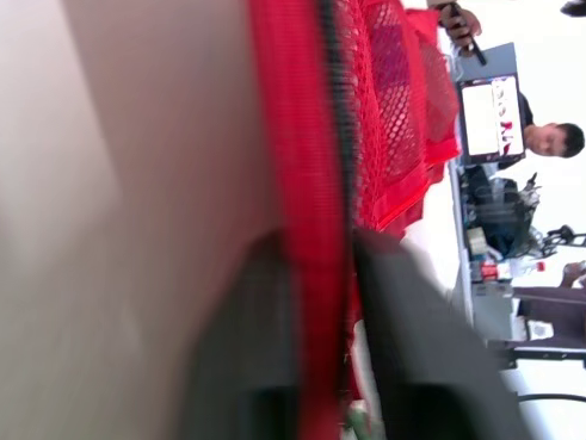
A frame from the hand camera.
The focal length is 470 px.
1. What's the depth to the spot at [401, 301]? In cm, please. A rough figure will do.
7 centimeters
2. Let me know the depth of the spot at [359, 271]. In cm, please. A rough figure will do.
7 centimeters
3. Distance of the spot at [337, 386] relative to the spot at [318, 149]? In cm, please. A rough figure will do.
4 centimeters
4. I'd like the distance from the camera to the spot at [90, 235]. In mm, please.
84 millimeters
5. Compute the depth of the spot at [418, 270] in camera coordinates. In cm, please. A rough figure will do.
7 centimeters
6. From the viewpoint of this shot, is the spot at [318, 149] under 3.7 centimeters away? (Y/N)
N
